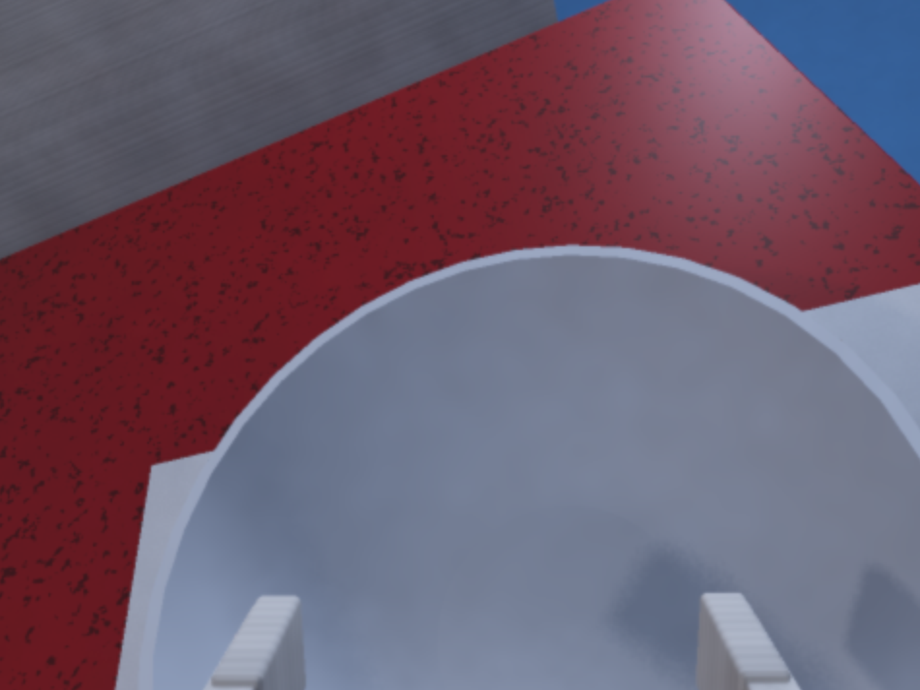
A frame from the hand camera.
How far away from the fingertips is the bowl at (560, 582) in centimetres? Just the number.
=> 7.5
If the gripper moves 7 cm in the direction it points, is it still short of the spot at (888, 187), or not? Return a boolean.
=> True
remaining TCP advance to the spot at (793, 233) in centimetres? Just the number.
=> 13.5
